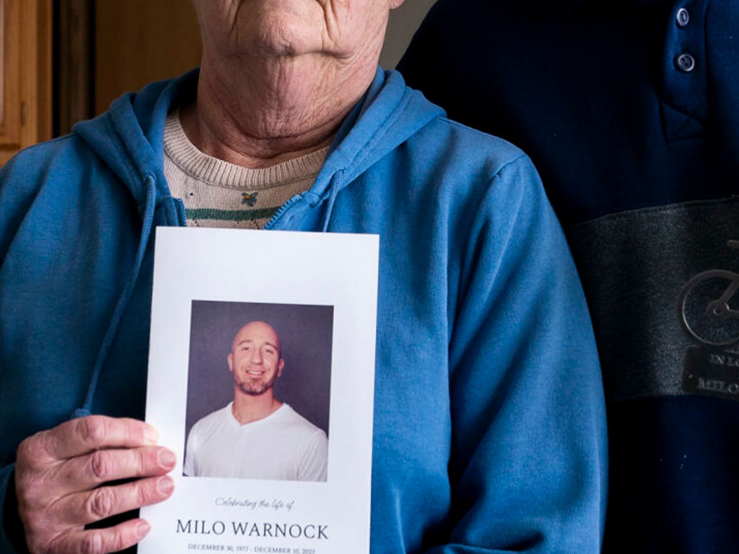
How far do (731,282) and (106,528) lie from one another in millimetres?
503

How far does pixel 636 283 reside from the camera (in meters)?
1.04

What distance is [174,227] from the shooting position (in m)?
0.95

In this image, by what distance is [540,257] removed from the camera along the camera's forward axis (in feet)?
3.24

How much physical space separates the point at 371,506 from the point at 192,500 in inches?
5.1

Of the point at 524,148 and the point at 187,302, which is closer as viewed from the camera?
the point at 187,302

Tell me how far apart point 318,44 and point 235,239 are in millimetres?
207

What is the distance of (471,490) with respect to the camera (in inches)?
37.3

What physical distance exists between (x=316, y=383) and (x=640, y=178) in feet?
1.14

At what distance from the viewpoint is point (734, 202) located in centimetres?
103

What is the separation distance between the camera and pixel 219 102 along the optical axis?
1.07 m

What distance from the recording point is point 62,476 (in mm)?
886

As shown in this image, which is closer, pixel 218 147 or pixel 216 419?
pixel 216 419

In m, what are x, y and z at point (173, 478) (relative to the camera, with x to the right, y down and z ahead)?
(-0.14, 0.14, 0.90)

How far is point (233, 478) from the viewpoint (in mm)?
898

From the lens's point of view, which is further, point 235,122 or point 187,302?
point 235,122

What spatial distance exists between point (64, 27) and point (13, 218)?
10.7ft

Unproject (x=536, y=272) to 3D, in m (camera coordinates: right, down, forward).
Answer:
(0.13, 0.00, 0.98)

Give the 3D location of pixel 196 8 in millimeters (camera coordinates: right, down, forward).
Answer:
(-143, -222, 1036)

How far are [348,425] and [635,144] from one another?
0.36 m

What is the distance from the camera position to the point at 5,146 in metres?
3.59
